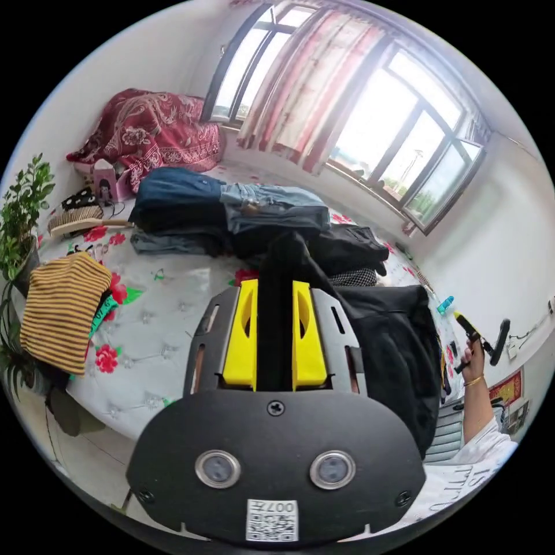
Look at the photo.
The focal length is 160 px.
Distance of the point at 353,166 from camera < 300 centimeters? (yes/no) yes
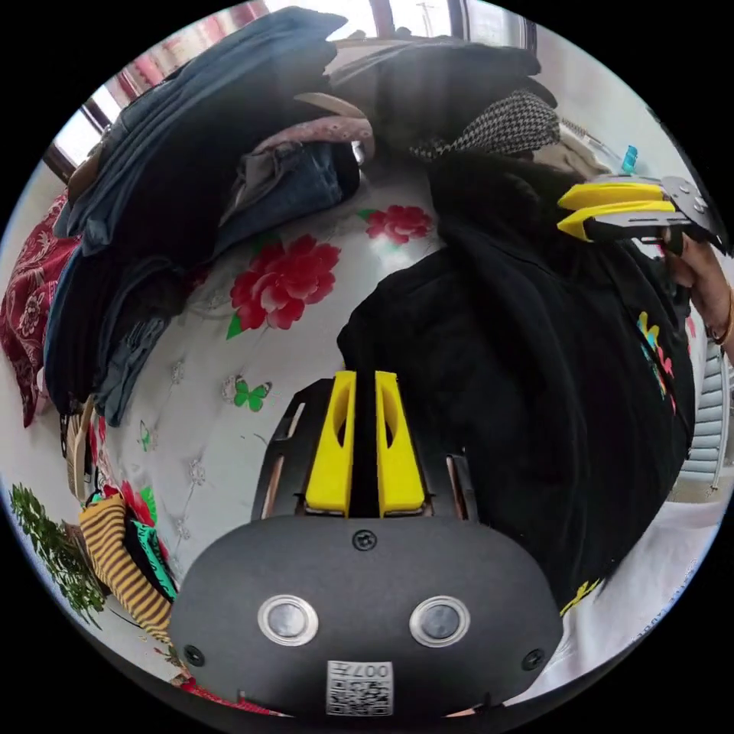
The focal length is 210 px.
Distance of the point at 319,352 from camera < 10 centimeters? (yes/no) no
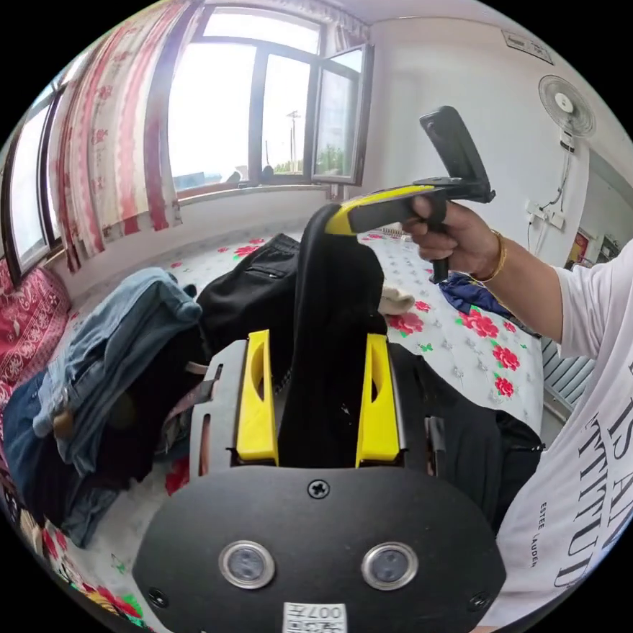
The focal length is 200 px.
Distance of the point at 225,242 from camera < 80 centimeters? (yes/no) no
